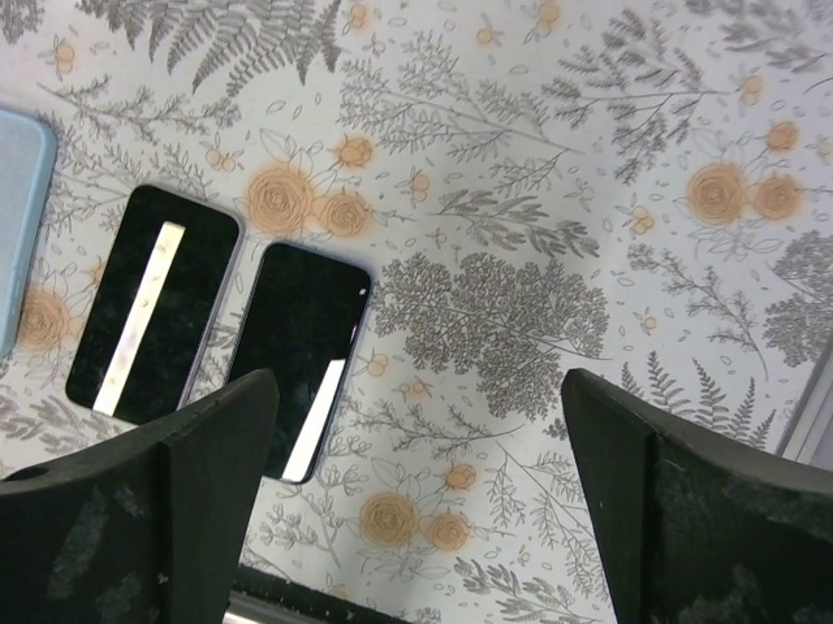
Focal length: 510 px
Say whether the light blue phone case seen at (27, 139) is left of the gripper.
yes

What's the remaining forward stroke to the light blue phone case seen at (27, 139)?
about 200 millimeters

